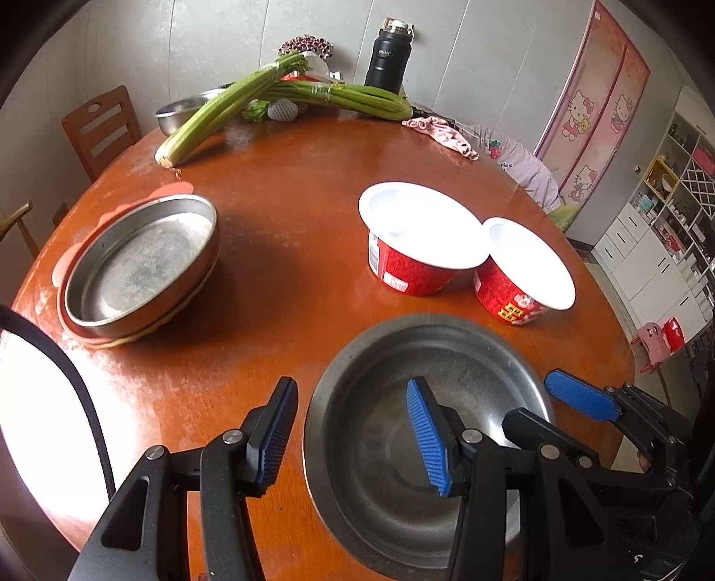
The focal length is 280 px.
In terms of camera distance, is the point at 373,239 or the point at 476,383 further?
the point at 373,239

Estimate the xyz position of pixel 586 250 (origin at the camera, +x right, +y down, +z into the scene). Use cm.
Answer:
(249.5, -66.2, 211.1)

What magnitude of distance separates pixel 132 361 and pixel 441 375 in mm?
213

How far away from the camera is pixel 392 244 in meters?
0.171

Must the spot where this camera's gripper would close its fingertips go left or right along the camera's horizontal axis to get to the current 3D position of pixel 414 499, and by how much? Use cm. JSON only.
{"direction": "right", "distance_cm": 3.5}

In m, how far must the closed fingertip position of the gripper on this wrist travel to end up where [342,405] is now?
0.013

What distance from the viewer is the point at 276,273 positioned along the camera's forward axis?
0.690 ft

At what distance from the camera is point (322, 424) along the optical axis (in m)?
0.115

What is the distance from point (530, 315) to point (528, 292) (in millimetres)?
41

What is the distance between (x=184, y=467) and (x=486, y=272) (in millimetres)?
238

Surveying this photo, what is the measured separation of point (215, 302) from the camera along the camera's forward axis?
0.605ft

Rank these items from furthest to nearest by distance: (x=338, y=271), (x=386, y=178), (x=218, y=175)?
(x=386, y=178), (x=218, y=175), (x=338, y=271)

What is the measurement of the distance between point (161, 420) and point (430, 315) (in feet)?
0.582

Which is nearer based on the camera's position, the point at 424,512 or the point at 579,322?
the point at 424,512

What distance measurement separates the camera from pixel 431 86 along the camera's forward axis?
2.908ft

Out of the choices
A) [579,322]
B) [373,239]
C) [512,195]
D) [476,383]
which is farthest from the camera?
[512,195]

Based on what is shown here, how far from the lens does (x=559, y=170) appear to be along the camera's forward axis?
1300 millimetres

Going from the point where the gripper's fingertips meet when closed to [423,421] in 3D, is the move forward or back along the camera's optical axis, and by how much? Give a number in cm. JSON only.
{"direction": "back", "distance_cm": 3.7}

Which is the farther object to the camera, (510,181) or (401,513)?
(510,181)

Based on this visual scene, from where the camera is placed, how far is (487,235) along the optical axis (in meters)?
0.202

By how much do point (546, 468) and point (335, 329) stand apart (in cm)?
15.5

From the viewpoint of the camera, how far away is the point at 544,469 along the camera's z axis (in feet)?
0.182

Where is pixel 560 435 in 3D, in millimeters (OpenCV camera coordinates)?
(91, 55, 87)

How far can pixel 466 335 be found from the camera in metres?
0.155

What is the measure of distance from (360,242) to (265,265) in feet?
0.296

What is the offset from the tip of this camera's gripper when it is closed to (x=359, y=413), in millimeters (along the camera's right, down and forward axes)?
(3, 22, 17)

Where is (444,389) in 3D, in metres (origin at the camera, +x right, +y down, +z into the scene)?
(0.059, 0.050, 0.168)
